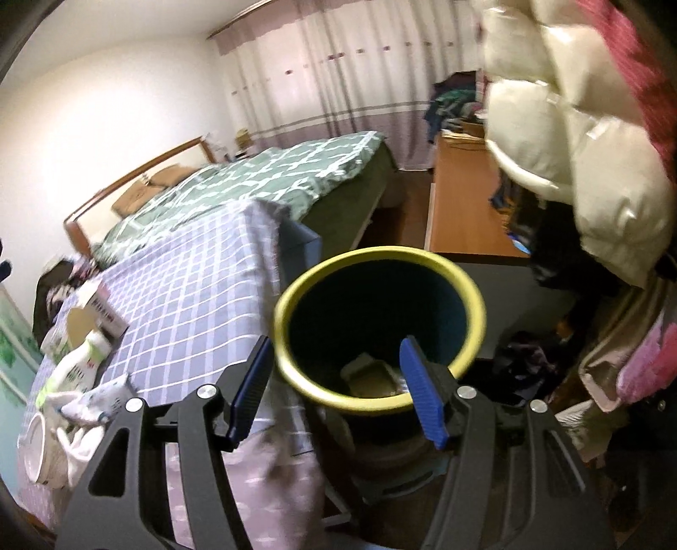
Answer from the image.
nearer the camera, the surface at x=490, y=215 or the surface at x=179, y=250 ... surface at x=179, y=250
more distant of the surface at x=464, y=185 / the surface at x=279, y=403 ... surface at x=464, y=185
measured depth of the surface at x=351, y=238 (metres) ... 1.296
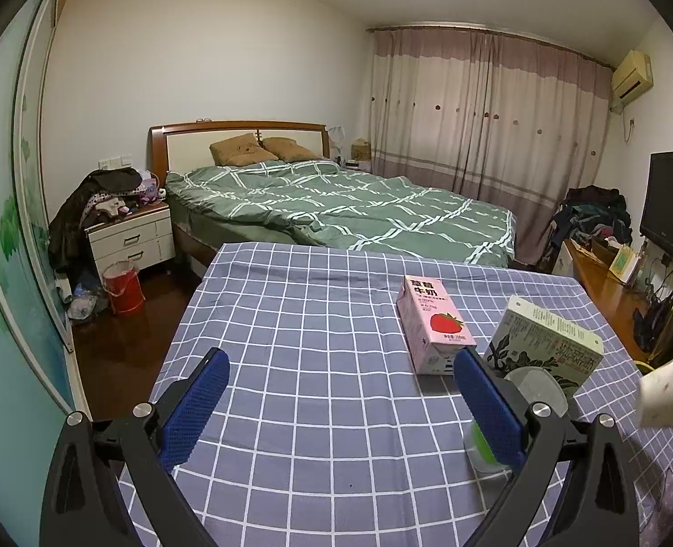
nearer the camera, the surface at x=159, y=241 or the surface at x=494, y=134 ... surface at x=159, y=241
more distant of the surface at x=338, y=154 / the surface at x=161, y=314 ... surface at x=338, y=154
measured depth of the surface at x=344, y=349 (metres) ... 0.260
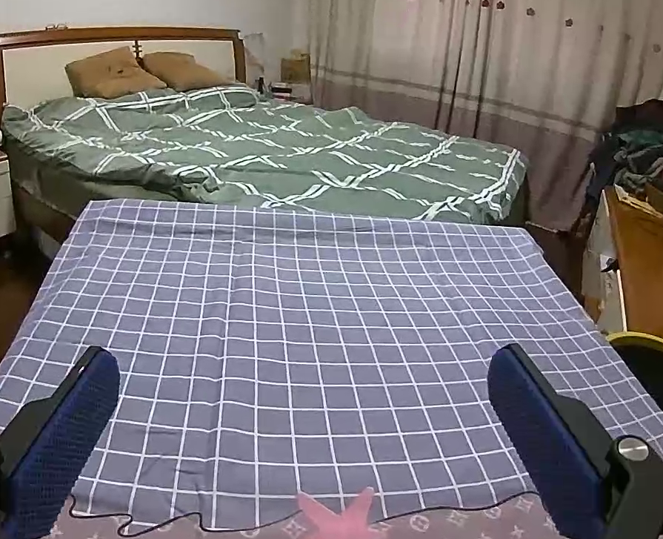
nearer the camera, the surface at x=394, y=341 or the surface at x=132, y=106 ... surface at x=394, y=341
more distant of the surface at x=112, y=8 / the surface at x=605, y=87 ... surface at x=605, y=87
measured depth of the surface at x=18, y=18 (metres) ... 1.636
